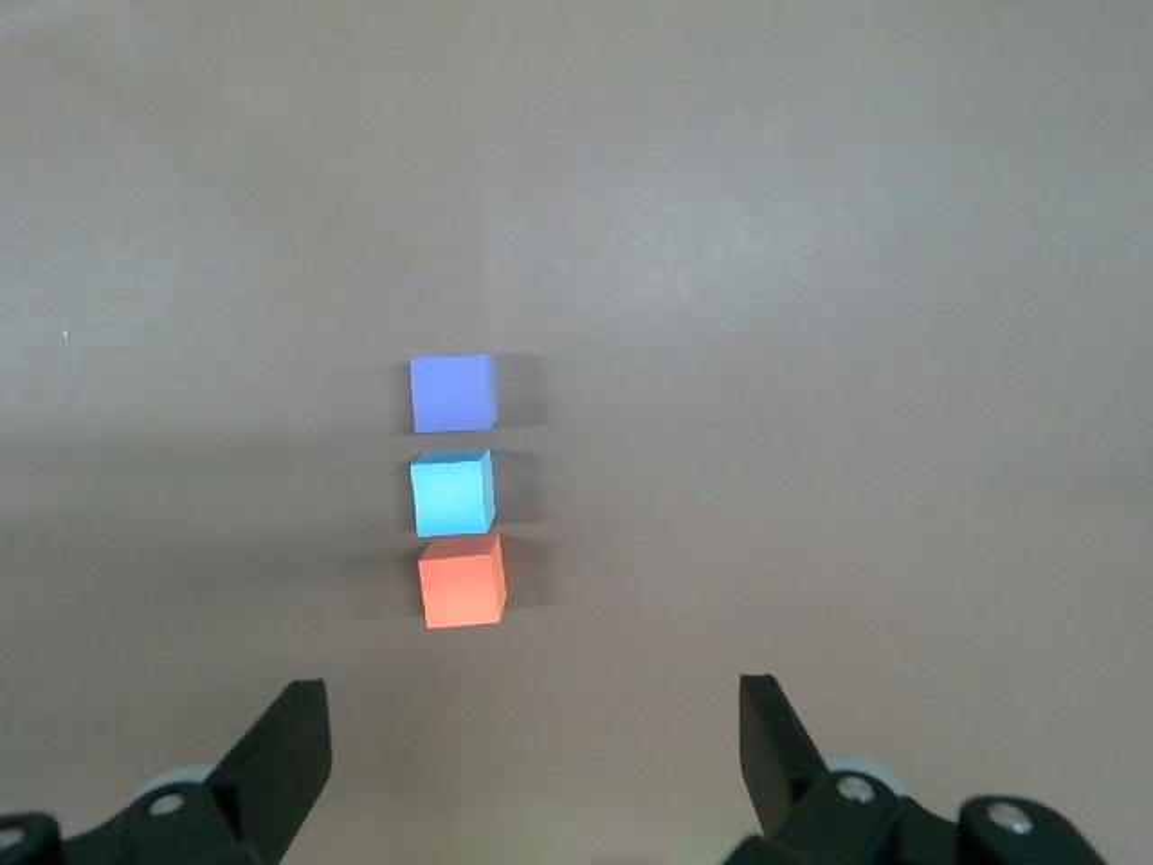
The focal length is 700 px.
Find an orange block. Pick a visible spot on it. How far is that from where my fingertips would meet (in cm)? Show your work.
Where the fingertips would meet: pixel (535, 689), depth ≈ 16.4 cm
Orange block: pixel (462, 568), depth ≈ 58.6 cm
Forward = object depth − fingertip depth = 58.6 − 16.4 = 42.2 cm
Right of the fingertips ≈ -8.9 cm
Down from the fingertips ≈ 5.2 cm
Total distance = √(forward² + right² + down²) = √(42.2² + (-8.9)² + 5.2²) = 43.4 cm
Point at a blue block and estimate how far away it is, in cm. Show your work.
Position in the image: (454, 496)
Opposite edges: (414, 495), (493, 490)
Size in pixels = √((493 − 414)² + (495 − 490)²) = 79 px
Physical size ≈ 6.5 cm
Distance from the camera = focal length × physical size / size in pixels = 700 × 6.5 / 79 = 57.6 cm
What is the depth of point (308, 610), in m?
0.651
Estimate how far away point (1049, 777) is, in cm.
68.2
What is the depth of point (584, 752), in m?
0.677
